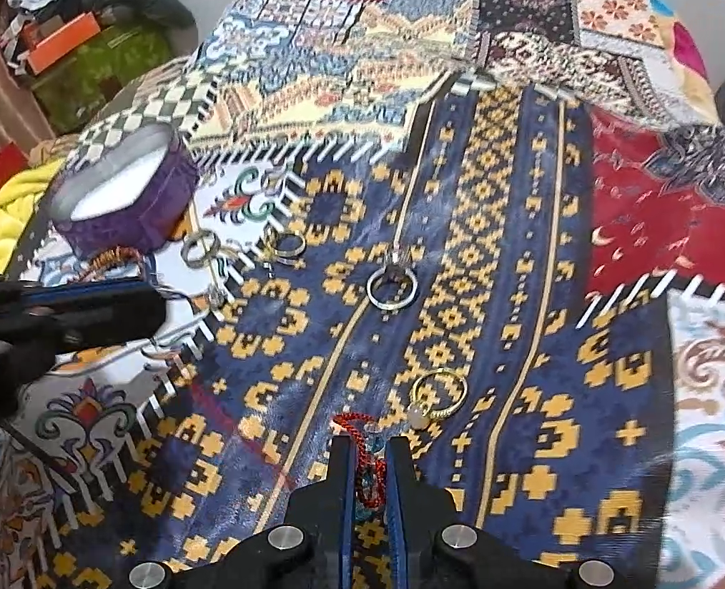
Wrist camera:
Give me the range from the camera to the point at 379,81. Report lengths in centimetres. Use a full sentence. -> The camera sees the point at 379,81 at a depth of 26.8 cm.
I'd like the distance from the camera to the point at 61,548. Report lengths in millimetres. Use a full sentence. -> The point at 61,548 sits 103 mm from the camera.
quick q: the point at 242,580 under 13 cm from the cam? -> Yes.
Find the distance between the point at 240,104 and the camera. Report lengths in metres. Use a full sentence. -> Seen from the camera, the point at 240,104 lies at a depth of 0.288 m.
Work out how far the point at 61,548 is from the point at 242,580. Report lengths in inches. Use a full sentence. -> From the point at 61,548 to the point at 242,580 it is 3.9 in.
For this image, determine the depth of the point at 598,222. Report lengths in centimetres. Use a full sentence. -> The point at 598,222 lies at roughly 17.9 cm from the camera.
